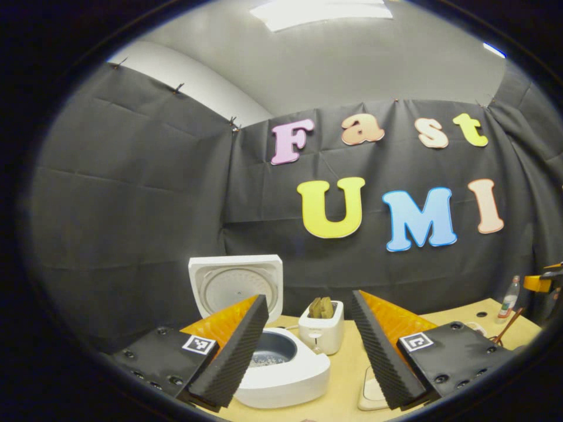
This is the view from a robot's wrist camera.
What is the direct line distance between the spot at pixel (164,130) and the spot at pixel (456,189), in centimetres?
=> 160.1 cm
For the spot at pixel (187,130) and the spot at pixel (203,308), which is farther from the camera?
=> The spot at pixel (187,130)
Next: the spot at pixel (456,189) or the spot at pixel (267,203), which is closer to the camera?
=> The spot at pixel (456,189)
So is the spot at pixel (275,207) further from the camera than 160 cm, would you say? Reply YES or NO.
=> NO
The spot at pixel (355,226) is how far from the camera, in centimetres?
=> 83.3 cm
depth of the spot at pixel (164,130)
Measure in centimetres.
=> 85.5 cm
